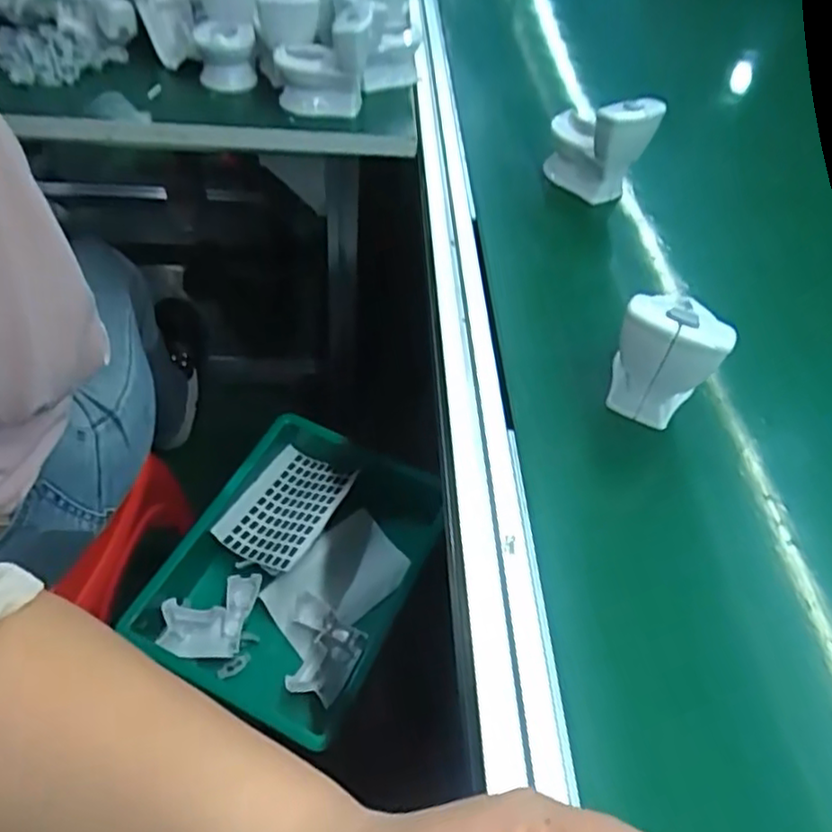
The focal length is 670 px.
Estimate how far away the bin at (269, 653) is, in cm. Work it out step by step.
Endpoints: (358, 445), (215, 698)
True size ~ 36.2 cm
Size in pixels = sqrt((358 - 215)**2 + (698 - 445)**2) = 291 px
Depth = focal length * true size / size in pixels = 670 * 36.2 / 291 = 83.3 cm
